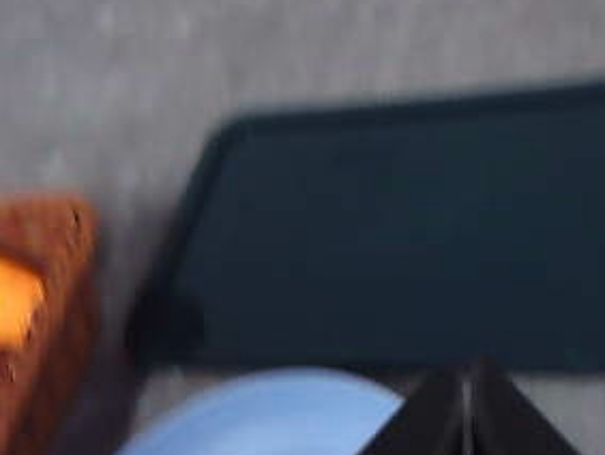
closer to camera: pixel column 400, row 361 or pixel column 310, row 174?
pixel column 400, row 361

closer to camera: pixel column 134, row 177 or pixel column 378, row 286?
pixel column 378, row 286

closer to camera: pixel column 179, row 219 or pixel column 149, row 11?
pixel column 179, row 219

Pixel column 224, row 89 closer than 50 centimeters to the lens? Answer yes or no.
No

Give the 3D distance separating pixel column 134, row 177 and pixel column 400, row 361. I need it in centimetres.
23.8

